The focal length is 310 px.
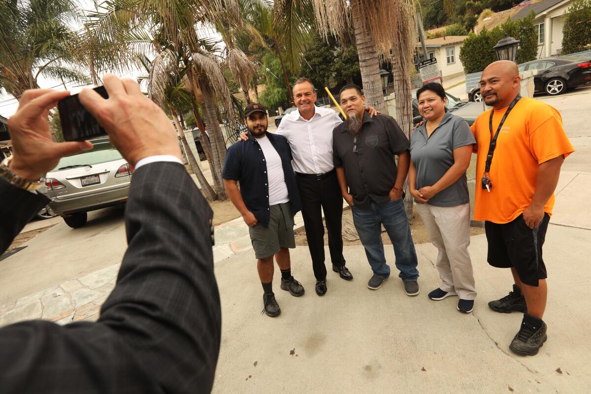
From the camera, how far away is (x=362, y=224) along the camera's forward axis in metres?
3.37

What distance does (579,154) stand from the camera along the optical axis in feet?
20.6

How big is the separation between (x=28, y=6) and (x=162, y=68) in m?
12.4

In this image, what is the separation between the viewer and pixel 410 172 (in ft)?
10.1

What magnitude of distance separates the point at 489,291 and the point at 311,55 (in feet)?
93.0

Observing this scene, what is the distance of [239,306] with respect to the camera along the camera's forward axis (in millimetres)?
3355

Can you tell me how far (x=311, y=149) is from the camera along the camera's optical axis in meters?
3.36

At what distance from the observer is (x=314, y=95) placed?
11.4ft

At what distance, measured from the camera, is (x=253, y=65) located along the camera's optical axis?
6879mm

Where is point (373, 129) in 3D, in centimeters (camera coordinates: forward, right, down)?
(312, 77, -67)

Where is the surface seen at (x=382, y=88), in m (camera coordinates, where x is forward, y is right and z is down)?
(4.55, 1.26, -1.57)

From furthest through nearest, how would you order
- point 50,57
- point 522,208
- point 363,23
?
point 50,57 > point 363,23 > point 522,208

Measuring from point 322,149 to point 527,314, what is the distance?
7.34ft

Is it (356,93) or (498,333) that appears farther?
(356,93)

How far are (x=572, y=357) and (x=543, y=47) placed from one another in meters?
32.6

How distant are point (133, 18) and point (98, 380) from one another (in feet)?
22.4

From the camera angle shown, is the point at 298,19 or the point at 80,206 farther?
the point at 80,206

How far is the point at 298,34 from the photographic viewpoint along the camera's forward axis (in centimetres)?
554

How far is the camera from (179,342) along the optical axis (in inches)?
23.5

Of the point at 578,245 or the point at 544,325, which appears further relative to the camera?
the point at 578,245

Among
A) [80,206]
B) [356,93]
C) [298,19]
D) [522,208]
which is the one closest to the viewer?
[522,208]

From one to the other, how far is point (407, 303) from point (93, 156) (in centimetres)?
681

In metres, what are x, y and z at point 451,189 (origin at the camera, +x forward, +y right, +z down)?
(2.74, 1.36, -0.06)
